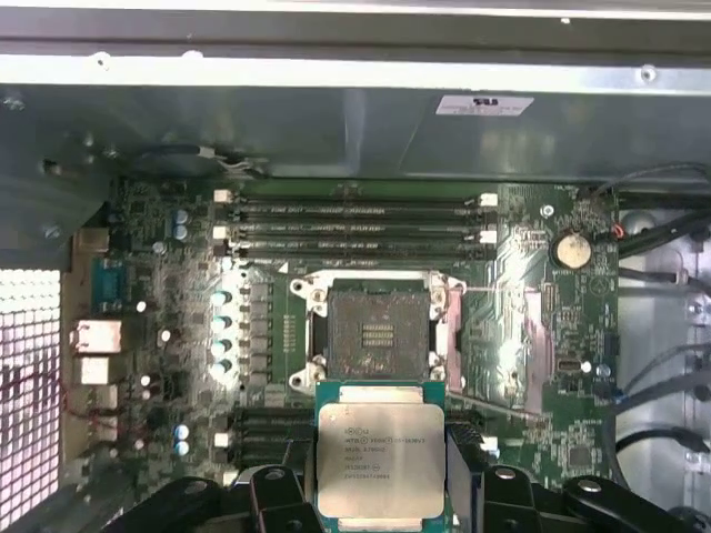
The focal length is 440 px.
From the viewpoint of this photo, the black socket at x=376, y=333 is 257 mm away.
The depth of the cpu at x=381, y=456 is 142 mm.
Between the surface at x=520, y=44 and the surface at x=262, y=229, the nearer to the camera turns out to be the surface at x=520, y=44.
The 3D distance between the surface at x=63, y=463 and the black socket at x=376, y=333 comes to 178 mm.
